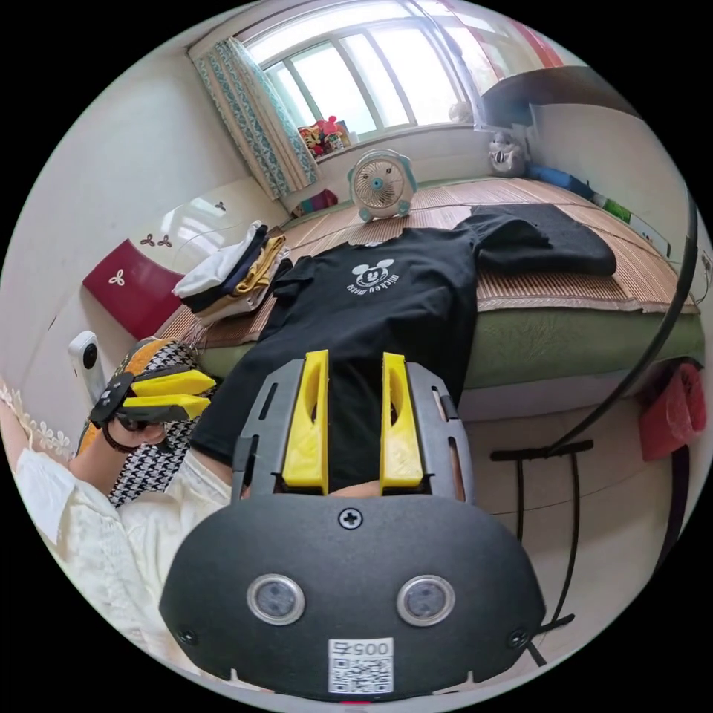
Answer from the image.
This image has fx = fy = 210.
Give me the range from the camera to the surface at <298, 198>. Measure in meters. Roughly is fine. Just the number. 1.84
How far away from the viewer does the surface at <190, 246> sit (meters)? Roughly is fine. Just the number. 1.05
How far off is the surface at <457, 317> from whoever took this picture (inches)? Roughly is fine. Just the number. 14
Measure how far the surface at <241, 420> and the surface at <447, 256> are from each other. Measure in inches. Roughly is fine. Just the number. 24
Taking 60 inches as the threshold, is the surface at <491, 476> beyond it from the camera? no
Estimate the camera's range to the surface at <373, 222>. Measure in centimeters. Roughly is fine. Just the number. 95
